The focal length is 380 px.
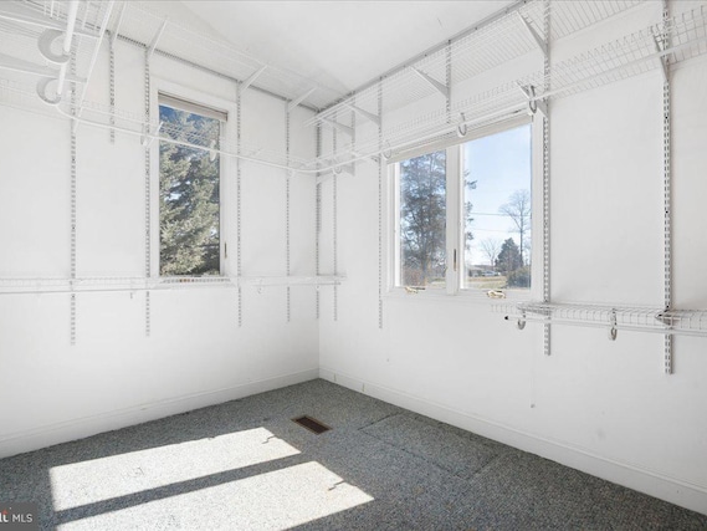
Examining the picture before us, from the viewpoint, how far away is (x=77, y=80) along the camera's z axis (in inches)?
68.4

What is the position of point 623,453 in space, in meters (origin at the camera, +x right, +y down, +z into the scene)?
(1.55, 1.08, 2.20)

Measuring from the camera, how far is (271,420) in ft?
10.2

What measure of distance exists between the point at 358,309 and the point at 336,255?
0.65m

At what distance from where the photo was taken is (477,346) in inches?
114

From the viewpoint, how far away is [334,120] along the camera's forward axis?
158 inches

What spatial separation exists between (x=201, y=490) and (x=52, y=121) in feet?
8.74

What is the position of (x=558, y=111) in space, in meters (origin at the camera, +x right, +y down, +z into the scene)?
(1.33, -1.00, 2.48)

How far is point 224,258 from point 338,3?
7.51ft

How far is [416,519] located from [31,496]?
81.7 inches

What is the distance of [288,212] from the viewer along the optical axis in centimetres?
404

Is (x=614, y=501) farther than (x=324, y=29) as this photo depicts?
No

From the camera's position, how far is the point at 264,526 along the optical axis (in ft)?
6.13

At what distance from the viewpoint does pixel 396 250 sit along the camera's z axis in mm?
3591

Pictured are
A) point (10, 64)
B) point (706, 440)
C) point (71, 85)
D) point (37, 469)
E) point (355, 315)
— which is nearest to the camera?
point (10, 64)

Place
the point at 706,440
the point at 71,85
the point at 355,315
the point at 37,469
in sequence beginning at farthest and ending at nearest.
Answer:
the point at 355,315 → the point at 71,85 → the point at 37,469 → the point at 706,440

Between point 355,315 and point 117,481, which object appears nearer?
point 117,481

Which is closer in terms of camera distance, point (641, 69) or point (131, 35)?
point (641, 69)

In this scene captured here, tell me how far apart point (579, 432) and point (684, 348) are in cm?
76

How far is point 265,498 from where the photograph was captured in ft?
6.87

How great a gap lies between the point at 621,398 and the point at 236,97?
12.6 ft

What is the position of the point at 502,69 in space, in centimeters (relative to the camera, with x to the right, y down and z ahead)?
(107, -141, 274)

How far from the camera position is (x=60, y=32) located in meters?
1.57
